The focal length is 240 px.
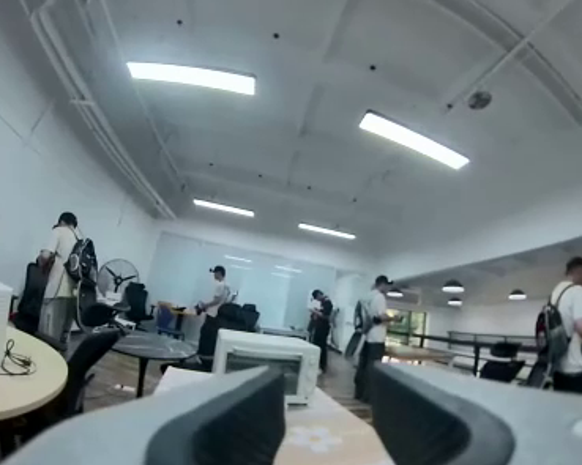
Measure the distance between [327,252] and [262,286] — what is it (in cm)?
182.2

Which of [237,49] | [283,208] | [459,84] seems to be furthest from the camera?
[283,208]

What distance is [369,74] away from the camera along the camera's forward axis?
2.347 m

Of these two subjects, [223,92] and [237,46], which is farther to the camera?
[223,92]

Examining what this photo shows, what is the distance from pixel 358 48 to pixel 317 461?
10.089ft

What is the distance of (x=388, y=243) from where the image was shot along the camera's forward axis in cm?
570.0

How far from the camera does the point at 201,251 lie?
549.6cm

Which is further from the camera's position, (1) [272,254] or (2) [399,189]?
(1) [272,254]

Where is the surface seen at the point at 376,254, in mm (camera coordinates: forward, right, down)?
(6141, 2303, 591)

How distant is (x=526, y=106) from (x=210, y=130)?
4.616 meters

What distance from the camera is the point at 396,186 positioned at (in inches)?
173.76

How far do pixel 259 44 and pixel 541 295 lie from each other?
7456 mm

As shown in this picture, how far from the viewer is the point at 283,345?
36.68 inches

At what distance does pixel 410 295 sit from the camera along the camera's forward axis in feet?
18.018

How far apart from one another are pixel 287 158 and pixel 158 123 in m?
2.448

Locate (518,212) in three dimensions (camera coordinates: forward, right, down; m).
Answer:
(2.347, 3.001, -0.325)

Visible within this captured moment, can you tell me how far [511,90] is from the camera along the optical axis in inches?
69.96

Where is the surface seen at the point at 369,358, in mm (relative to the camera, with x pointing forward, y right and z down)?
(2876, 1053, 1736)

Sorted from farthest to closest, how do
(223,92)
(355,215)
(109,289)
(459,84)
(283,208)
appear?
1. (283,208)
2. (355,215)
3. (109,289)
4. (223,92)
5. (459,84)

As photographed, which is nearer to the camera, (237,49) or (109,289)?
(237,49)

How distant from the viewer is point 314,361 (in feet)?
3.129

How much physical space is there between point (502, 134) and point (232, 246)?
5.598 metres

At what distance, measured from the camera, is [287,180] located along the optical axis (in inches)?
199.29
